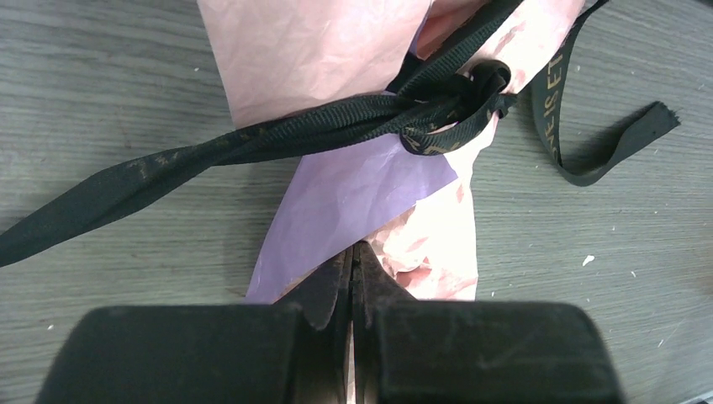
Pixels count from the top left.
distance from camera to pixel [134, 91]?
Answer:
11.3 cm
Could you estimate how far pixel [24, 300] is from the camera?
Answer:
12.0 cm
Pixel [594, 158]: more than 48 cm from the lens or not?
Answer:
nope
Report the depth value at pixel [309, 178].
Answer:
12.8 cm
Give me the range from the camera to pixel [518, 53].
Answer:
12.5 cm
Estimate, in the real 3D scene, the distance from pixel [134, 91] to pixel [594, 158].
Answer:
23.3 cm
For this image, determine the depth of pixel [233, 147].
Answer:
11.2 cm
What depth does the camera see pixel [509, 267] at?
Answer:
21.3 cm
